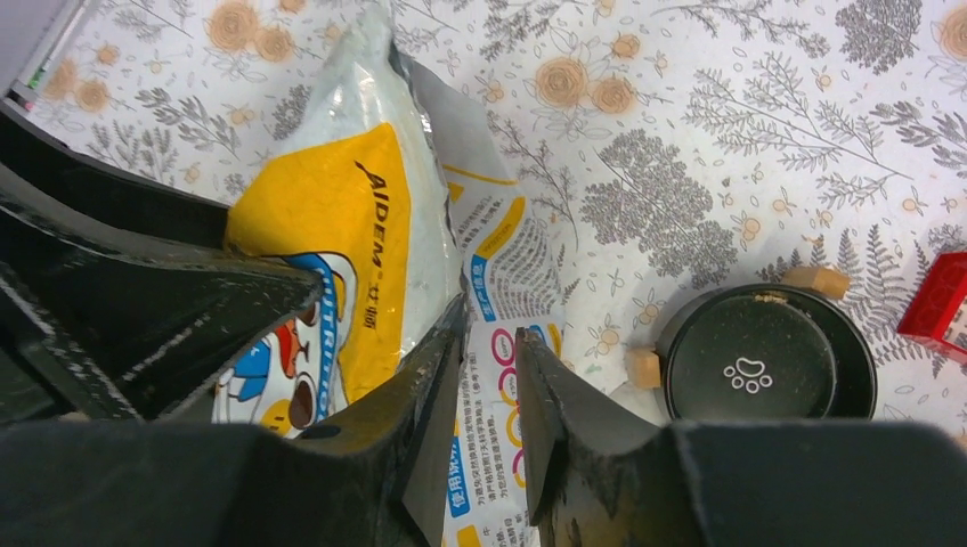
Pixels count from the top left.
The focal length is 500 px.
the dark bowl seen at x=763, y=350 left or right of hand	Right
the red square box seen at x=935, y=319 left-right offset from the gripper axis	Right: 29.4 cm
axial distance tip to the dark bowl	9.6 cm
